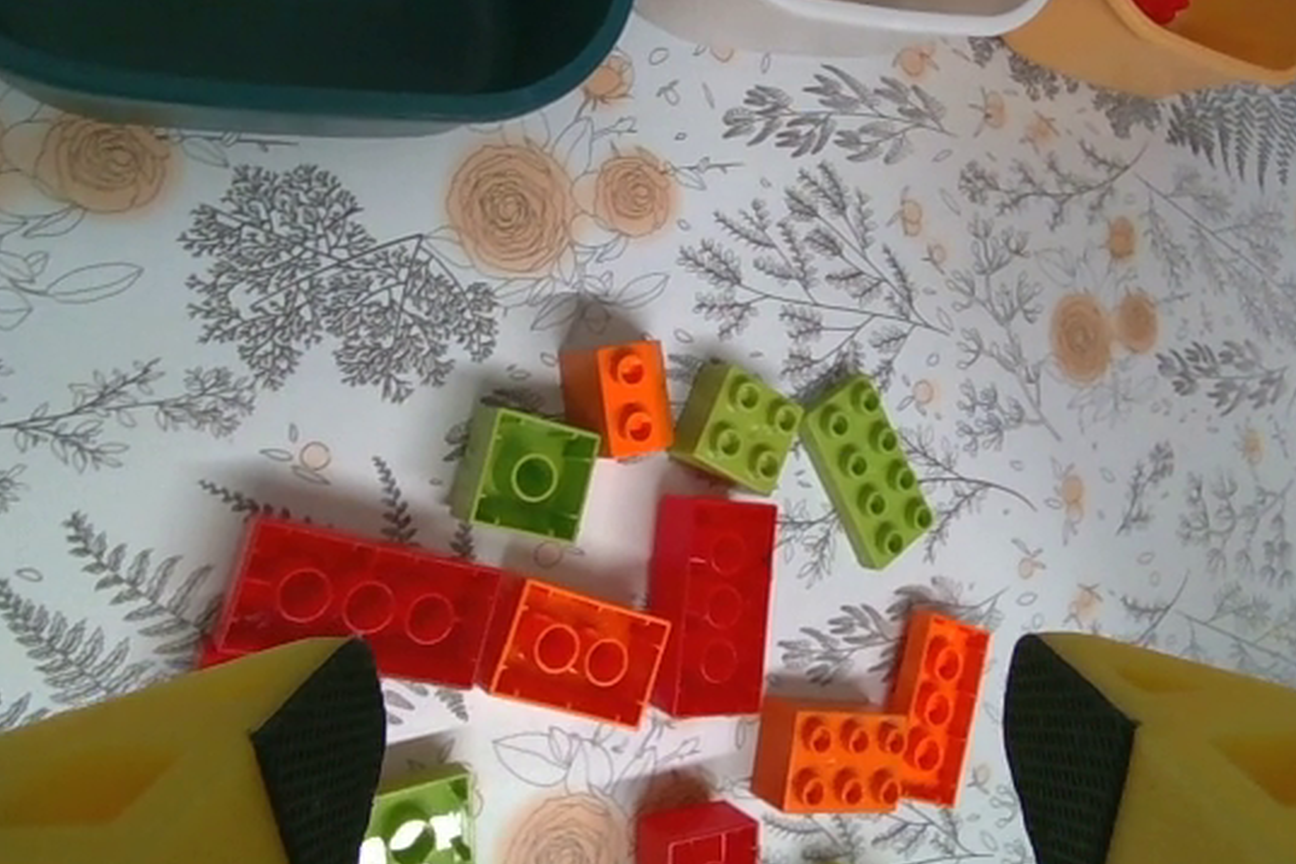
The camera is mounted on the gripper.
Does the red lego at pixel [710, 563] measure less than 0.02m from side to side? no
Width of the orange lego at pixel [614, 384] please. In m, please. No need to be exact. 0.03m
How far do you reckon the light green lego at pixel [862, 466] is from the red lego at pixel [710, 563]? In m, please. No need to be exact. 0.07m
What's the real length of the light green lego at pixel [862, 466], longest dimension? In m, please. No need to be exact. 0.06m
